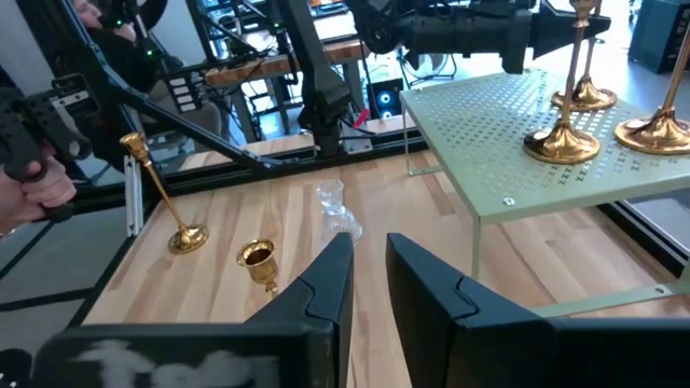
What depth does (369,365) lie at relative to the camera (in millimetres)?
355

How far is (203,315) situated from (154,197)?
35.6 cm

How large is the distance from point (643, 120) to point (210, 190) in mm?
679

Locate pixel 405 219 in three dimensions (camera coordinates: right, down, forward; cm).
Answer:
(9.6, 4.1, 53.4)

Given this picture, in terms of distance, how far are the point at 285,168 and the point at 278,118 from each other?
231.8cm

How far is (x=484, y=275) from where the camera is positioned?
0.42 metres

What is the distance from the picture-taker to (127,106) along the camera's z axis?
0.61 meters

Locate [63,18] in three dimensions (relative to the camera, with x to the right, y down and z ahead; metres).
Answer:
(-0.419, -0.259, 0.520)

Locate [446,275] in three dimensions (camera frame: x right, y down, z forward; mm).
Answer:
(23, 18, 76)

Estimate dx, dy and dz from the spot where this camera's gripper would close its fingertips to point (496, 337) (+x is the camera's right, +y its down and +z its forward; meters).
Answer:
(0.011, 0.002, -0.060)

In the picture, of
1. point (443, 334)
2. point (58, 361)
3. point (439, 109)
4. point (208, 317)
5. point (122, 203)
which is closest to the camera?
point (58, 361)

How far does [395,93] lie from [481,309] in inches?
90.97

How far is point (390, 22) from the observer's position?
0.44 m

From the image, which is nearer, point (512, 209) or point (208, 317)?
point (512, 209)

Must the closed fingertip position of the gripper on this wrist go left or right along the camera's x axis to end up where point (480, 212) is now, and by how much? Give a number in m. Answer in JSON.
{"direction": "right", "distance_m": 0.104}

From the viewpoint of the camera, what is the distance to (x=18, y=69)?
3036 millimetres

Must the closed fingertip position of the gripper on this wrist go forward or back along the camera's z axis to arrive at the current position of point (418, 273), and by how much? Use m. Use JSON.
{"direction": "back", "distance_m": 0.032}

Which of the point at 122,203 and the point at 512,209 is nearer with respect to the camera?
the point at 512,209

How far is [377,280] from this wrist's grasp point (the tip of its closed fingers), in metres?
0.35

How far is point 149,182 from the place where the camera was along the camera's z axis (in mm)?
688

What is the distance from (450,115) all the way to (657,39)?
11.500ft

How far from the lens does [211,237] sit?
58.0cm

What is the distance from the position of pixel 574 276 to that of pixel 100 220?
81.8cm

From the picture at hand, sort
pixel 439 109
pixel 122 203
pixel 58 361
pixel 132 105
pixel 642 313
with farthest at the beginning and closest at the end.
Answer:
pixel 122 203 → pixel 132 105 → pixel 439 109 → pixel 642 313 → pixel 58 361

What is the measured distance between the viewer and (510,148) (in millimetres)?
365

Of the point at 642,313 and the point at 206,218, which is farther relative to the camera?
the point at 206,218

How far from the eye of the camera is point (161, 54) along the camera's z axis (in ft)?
5.50
